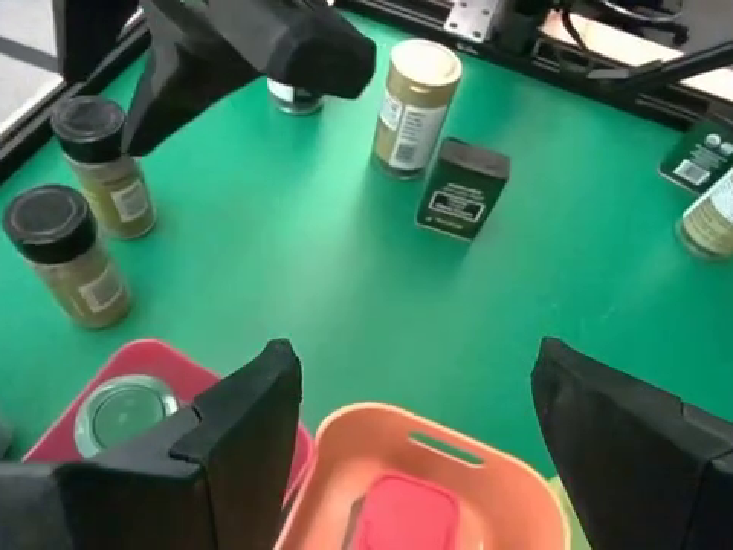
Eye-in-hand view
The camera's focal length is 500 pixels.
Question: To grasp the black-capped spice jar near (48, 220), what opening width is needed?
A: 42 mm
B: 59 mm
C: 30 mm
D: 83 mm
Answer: A

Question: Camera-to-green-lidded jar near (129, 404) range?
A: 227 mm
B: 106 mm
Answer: A

